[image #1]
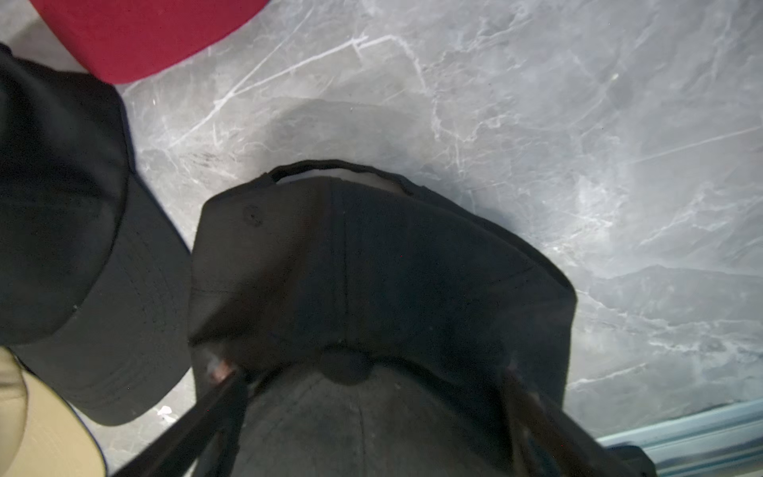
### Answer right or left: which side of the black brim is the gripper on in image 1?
Right

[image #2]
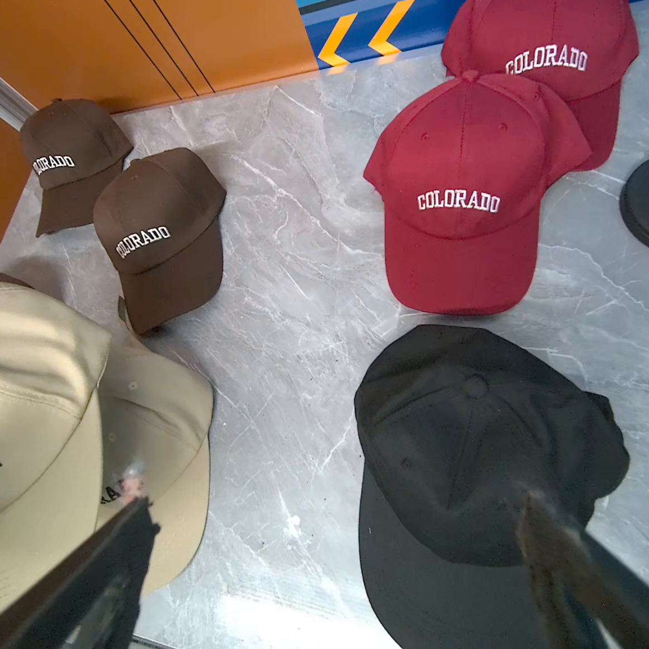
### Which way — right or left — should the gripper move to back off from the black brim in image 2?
Left

